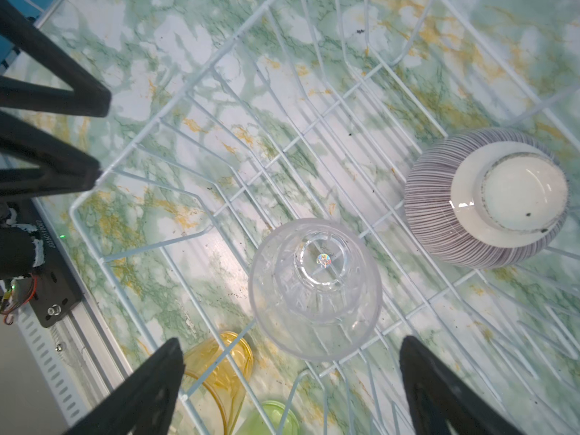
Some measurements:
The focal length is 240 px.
> What's the range from the camera to the point at (172, 303), in cm?
30.5cm.
> What's the range from the camera to the point at (551, 336), in cm?
22.4cm.
> What's the range from the camera to the point at (537, 329), in cm?
22.7cm.
> What's the range from the camera to the point at (146, 305), in cm?
31.3cm.
> What's the range from the camera to the point at (303, 119), in cm?
26.8cm.
> What's the range from the camera to the point at (123, 19), in cm?
31.4cm.
> Depth estimate for the point at (435, 219), please. Use cm.
18.5cm.
